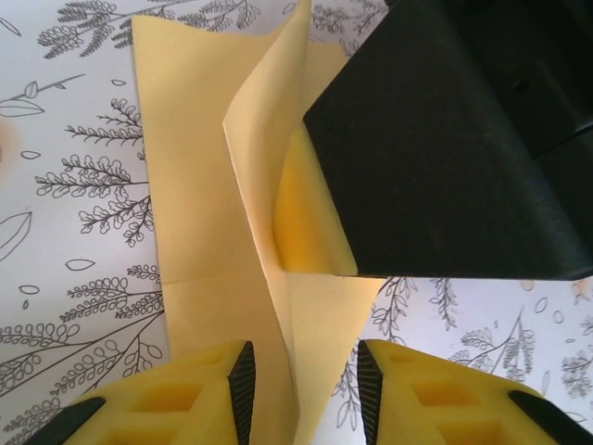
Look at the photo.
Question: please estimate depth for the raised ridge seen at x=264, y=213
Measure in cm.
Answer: 10.4 centimeters

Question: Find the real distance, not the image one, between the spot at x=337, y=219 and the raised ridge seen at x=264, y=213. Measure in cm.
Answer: 3.7 centimeters

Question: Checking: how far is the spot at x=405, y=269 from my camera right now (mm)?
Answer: 63 millimeters

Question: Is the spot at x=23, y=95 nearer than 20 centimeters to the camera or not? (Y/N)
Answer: Y

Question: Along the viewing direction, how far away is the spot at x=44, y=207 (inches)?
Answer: 4.1 inches

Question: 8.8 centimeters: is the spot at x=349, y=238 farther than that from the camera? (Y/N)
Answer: N

